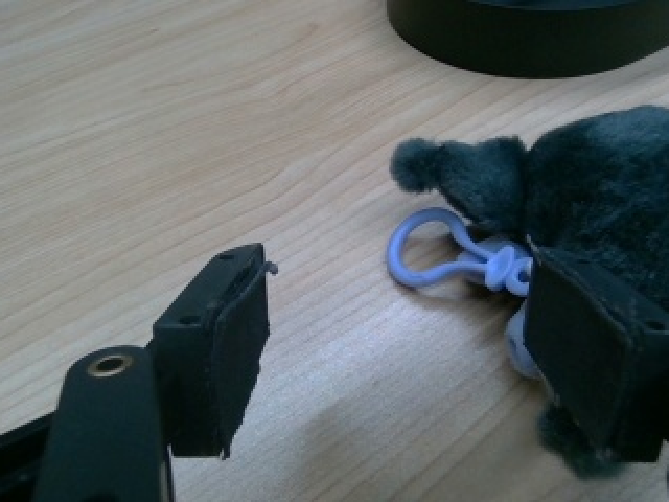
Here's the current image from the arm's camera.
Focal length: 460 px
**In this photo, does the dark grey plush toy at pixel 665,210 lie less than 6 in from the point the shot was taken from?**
yes

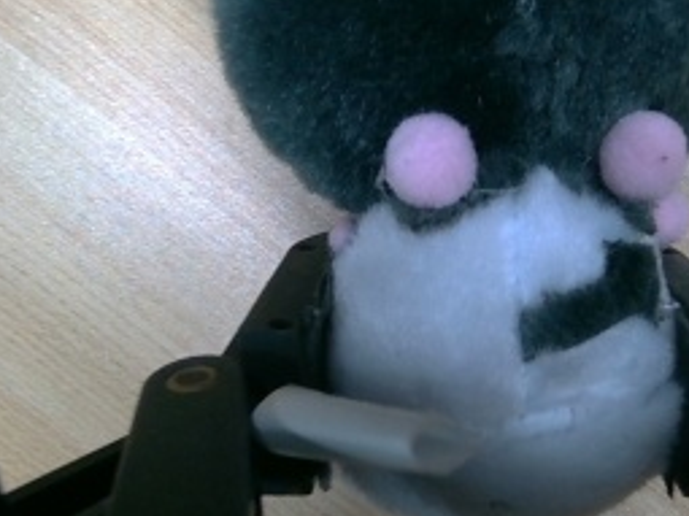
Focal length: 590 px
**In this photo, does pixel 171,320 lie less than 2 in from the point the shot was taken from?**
no

